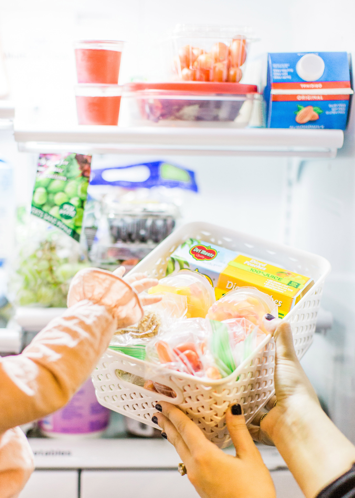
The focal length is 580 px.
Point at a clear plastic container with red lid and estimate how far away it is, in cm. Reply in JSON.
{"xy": [188, 104], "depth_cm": 92.4}
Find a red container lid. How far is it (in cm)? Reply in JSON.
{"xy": [194, 87], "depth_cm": 91.0}
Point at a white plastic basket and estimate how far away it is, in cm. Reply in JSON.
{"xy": [245, 375], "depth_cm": 71.4}
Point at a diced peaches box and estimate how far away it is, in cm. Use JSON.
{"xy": [239, 273], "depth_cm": 87.7}
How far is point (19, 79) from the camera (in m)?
1.182
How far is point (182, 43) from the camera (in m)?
0.948
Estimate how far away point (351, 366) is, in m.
0.944
